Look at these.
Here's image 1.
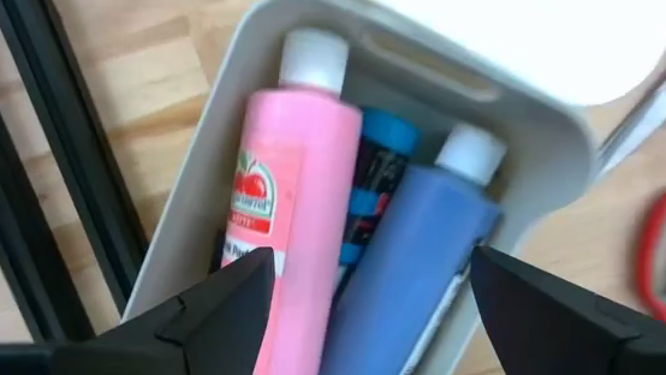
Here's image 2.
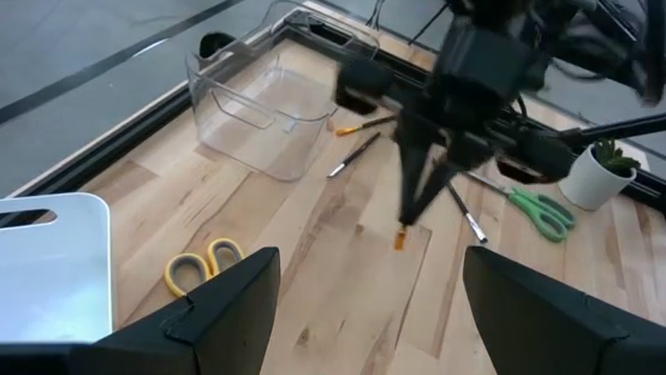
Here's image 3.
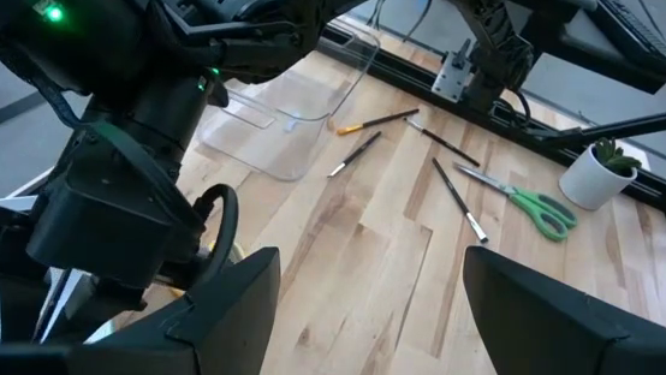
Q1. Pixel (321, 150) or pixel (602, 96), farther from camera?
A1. pixel (602, 96)

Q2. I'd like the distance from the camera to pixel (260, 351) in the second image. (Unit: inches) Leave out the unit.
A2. 3.4

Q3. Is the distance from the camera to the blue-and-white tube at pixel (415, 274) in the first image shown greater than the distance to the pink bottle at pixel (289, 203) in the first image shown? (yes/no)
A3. yes

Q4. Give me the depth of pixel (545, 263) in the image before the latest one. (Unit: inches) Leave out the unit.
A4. 19.3

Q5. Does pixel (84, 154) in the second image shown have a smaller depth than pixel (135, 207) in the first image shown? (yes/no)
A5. no

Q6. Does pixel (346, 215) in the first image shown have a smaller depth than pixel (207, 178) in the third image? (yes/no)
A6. yes

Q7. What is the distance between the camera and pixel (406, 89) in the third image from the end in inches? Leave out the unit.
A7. 7.8

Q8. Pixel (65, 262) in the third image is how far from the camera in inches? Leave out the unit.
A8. 6.1

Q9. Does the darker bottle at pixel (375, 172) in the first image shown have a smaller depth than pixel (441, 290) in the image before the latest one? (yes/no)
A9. yes

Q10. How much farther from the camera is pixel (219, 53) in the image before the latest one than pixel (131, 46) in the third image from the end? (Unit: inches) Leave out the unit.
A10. 13.0

